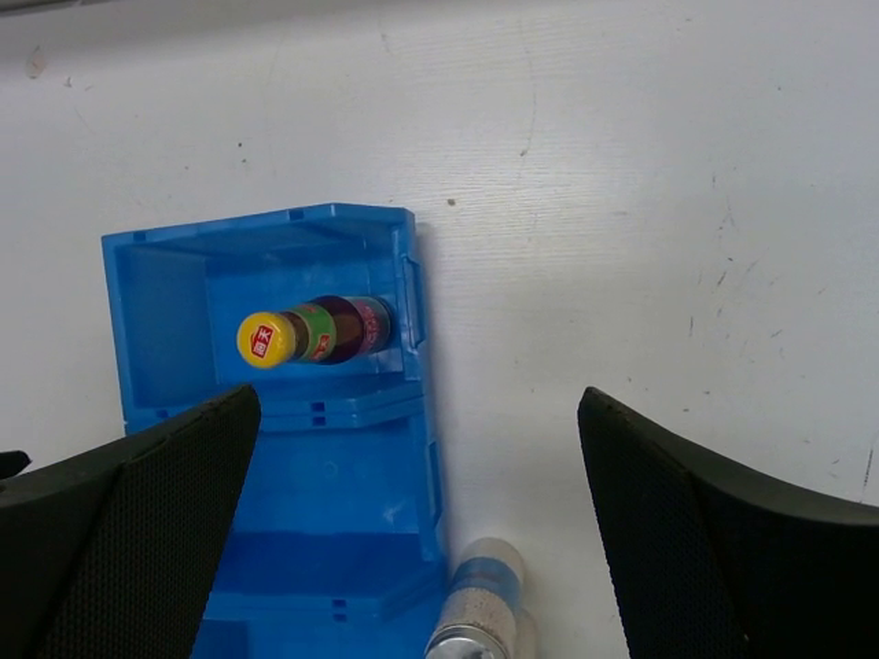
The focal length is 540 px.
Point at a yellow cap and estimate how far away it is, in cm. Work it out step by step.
Pixel: (267, 335)
Endpoints: (238, 339), (295, 339)
Size in pixels = 295 - 238 = 57 px
True size ≈ 3.4 cm
Distance = focal length * true size / size in pixels = 540 * 3.4 / 57 = 32.2 cm
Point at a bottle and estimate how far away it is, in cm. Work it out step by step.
Pixel: (334, 328)
Endpoints: (312, 299), (316, 361)
Size in pixels = sqrt((316 - 312)^2 + (361 - 299)^2) = 62 px
True size ≈ 4.3 cm
Distance = focal length * true size / size in pixels = 540 * 4.3 / 62 = 37.5 cm
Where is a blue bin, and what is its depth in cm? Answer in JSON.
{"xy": [334, 563], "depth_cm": 45.1}
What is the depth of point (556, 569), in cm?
48.2
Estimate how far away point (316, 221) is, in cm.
39.1
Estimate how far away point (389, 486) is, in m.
0.505
